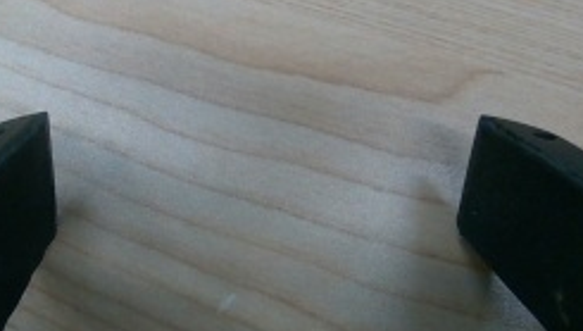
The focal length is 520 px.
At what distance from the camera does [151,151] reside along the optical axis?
105mm

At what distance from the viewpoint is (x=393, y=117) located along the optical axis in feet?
0.381

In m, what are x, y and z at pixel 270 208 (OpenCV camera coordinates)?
(-0.005, 0.008, 0.104)

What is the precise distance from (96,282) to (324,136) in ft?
0.179

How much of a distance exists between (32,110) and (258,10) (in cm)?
5.8

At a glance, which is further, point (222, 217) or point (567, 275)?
point (222, 217)

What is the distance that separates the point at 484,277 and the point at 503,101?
4.0cm

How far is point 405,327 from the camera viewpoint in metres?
0.099

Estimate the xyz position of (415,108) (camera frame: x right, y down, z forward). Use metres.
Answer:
(0.026, -0.013, 0.118)

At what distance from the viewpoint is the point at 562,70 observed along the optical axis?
127mm

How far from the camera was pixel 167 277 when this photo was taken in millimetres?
96

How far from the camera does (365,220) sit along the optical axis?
0.348 ft

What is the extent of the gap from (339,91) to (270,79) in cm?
1.5

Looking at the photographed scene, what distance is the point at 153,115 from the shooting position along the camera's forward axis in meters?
0.108

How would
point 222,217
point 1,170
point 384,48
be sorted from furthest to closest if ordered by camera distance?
1. point 384,48
2. point 222,217
3. point 1,170

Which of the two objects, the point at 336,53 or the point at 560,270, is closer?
the point at 560,270

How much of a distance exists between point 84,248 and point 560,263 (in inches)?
3.04

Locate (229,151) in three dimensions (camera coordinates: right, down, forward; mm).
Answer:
(-13, -3, 108)

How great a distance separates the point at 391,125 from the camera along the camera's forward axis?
0.115 m

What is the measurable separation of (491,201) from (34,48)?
0.099 meters

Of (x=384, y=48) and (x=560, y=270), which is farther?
(x=384, y=48)

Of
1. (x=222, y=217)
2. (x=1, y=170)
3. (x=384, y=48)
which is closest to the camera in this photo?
(x=1, y=170)

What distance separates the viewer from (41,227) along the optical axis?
3.46 inches
